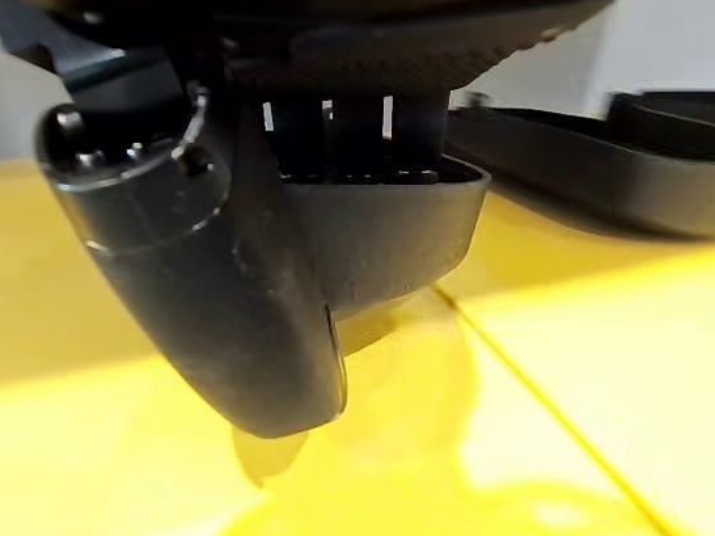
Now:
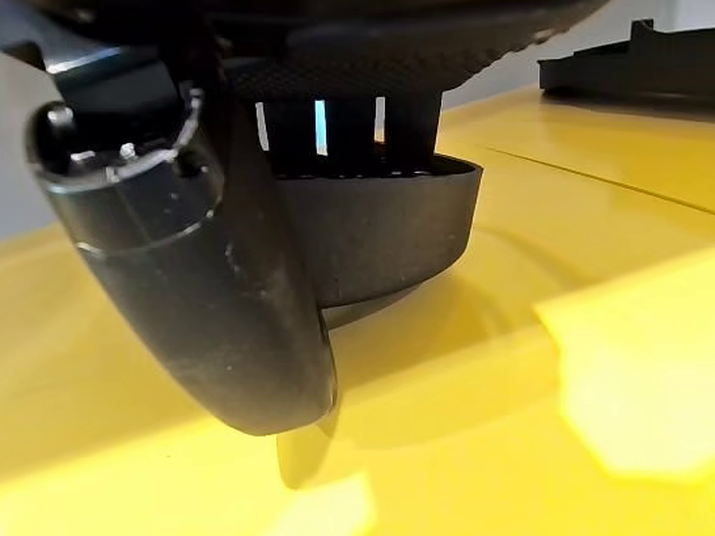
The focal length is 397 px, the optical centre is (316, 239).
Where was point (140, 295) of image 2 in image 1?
on the gripper
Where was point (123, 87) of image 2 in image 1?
on the gripper
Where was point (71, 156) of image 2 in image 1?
on the gripper
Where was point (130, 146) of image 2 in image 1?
on the gripper
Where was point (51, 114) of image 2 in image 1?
on the gripper
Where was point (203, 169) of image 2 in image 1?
on the gripper
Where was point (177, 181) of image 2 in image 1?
on the gripper
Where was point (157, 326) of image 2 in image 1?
on the gripper
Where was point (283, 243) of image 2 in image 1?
on the gripper
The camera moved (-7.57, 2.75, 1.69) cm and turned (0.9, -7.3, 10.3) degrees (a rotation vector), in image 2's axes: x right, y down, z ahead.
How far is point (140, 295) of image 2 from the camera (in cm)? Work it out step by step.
Match in image 1: it moves with the camera, so can't triangulate
Estimated depth ≈ 6.1 cm
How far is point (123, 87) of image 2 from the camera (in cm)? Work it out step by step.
Match in image 1: it moves with the camera, so can't triangulate
Estimated depth ≈ 5.4 cm
